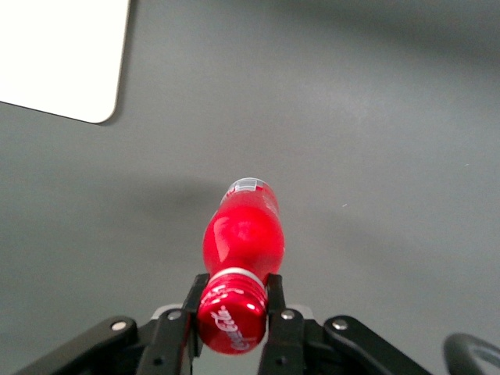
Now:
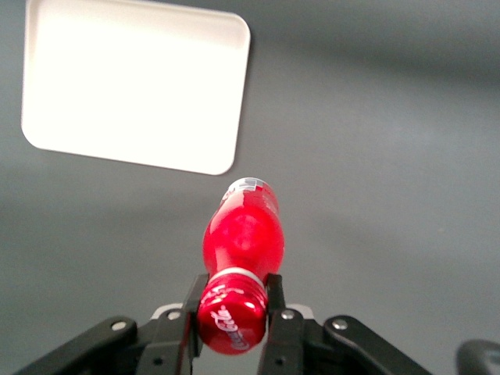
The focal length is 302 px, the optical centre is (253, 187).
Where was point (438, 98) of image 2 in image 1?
[352, 53]
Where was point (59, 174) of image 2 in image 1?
out of view
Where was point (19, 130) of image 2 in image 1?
out of view
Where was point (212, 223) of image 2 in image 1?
moved
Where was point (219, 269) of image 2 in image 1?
moved
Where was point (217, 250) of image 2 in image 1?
moved
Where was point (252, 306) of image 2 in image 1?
moved
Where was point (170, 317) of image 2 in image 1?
on the gripper
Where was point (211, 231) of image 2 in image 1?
moved
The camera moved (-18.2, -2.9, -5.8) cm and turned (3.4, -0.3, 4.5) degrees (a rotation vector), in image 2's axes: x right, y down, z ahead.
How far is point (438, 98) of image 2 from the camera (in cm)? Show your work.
Match in image 1: (352, 53)
Lens distortion: small
Without the rotation = (352, 53) rotated by (-3.4, 0.3, -4.5) degrees = (341, 67)
Shift in x = 341 - 438 = -97 px
Pixels from centre = 341 - 253 = 88 px
Depth = (focal length * move right - pixels from centre * move ahead) / shift = (302 * (-18.2) - 88 * (-5.8)) / (-97) = (-5496.4 - (-510.4)) / (-97) = -4986 / (-97) = 51.4 cm
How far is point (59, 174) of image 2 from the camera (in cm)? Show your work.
Match in image 1: out of view, so can't triangulate
Depth by eye: about 54.3 cm
